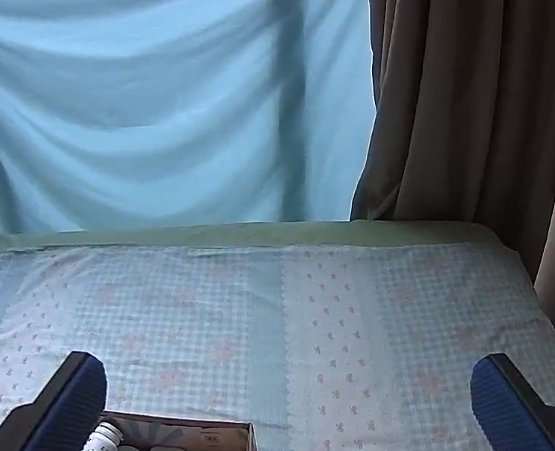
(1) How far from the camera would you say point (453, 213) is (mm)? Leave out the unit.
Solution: 1040
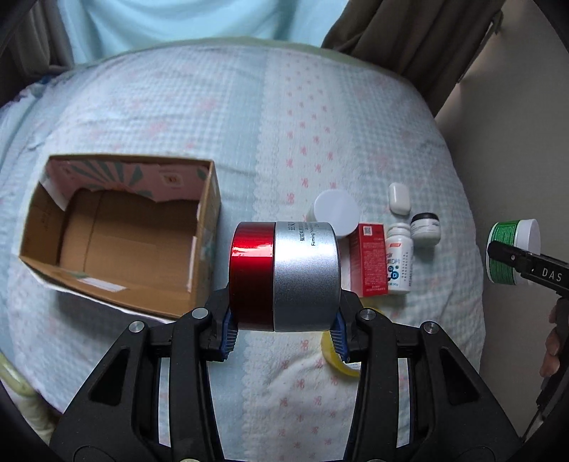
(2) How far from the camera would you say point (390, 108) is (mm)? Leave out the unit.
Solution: 443
